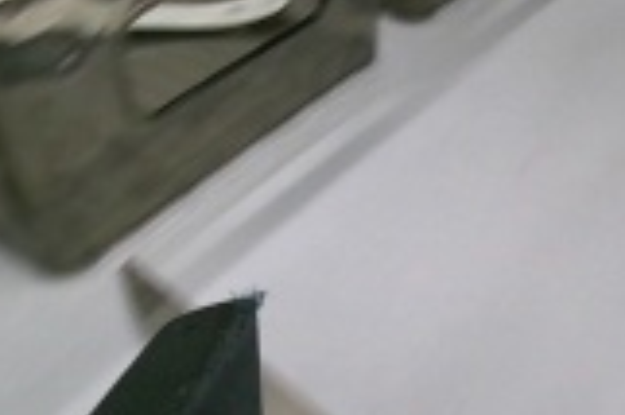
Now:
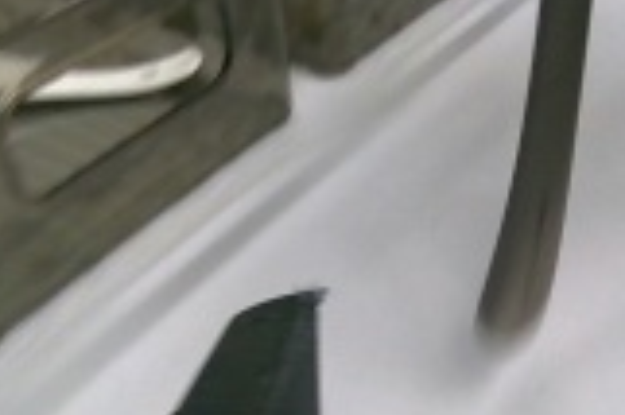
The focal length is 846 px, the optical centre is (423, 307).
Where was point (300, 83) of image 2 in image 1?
[386, 26]
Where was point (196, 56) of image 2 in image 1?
out of view
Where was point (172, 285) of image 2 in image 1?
[265, 214]
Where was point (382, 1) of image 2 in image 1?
out of view
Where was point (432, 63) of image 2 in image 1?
[513, 15]
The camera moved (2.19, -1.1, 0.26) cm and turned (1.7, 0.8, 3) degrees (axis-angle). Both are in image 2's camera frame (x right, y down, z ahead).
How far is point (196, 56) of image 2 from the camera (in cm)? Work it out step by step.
In image 1: out of view, so can't triangulate
Depth by eye ≈ 31.6 cm
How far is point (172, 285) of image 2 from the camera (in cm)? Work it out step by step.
In image 1: (265, 214)
Lens distortion: small
With the camera's turn undone = (265, 214) rotated by (-1.7, -0.8, -3) degrees = (249, 248)
Disparity in x = 249 - 172 = 77 px
Pixels from centre = 249 - 423 = -174 px
Depth = (focal length * move right - pixels from centre * move ahead) / disparity = (846 * 2.19 - (-174) * 0.26) / 77 = (1852.74 - (-45.24)) / 77 = 1897.98 / 77 = 24.6 cm
